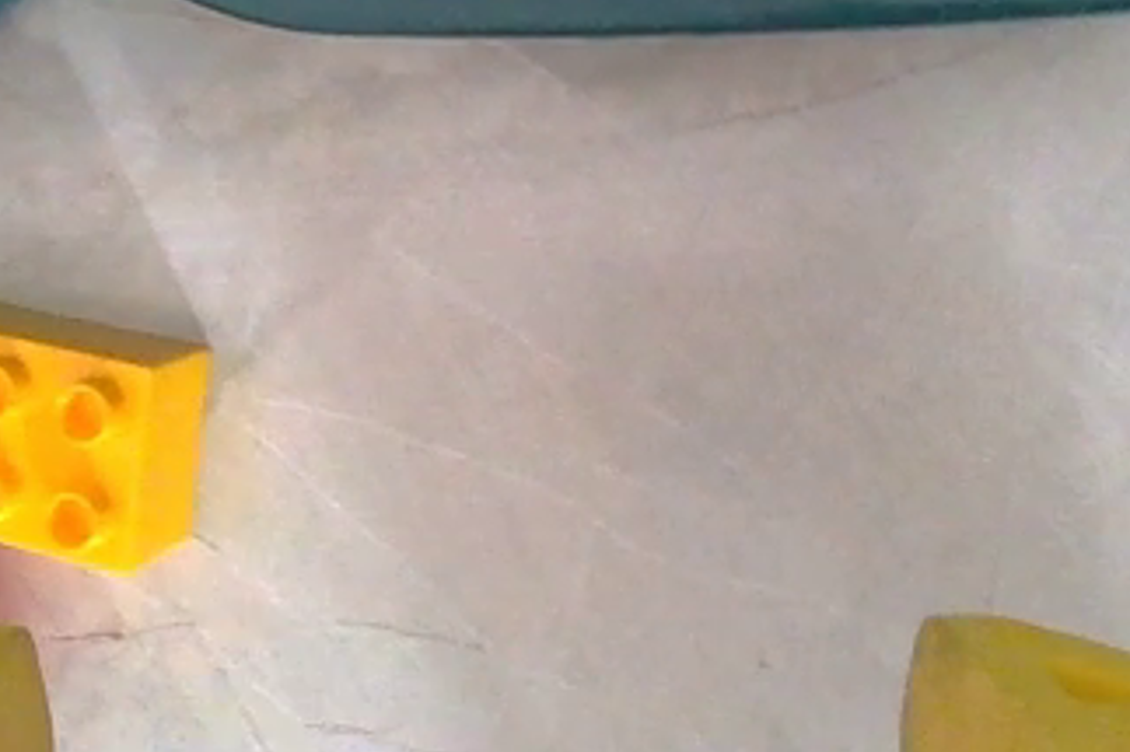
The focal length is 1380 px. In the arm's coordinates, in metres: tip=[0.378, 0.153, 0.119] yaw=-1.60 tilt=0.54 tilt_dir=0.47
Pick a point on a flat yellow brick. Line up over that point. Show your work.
Flat yellow brick: at (36, 435)
Spot straight below the gripper: (676, 432)
Gap right in the image ≈ -0.091 m
Gap up in the image ≈ -0.001 m
Image right, in the arm's axes = (cos(yaw), sin(yaw)) = (cos(-1.60), sin(-1.60)) = (-0.029, -1.000)
Image up, in the arm's axes = (-sin(yaw), cos(yaw)) = (1.000, -0.029)
Move = gap right × image right + gap up × image up = -0.091 × (-0.029, -1.000) + (-0.001) × (1.000, -0.029) = (0.002, 0.091) m
Target = tip + move = (0.378, 0.153) + (0.002, 0.091) = (0.380, 0.244) m
Distance to move = √(0.002² + 0.091²) = 0.091 m
Lined up to begin with (within 0.02 m)? 0.091 ≥ 0.02, so no
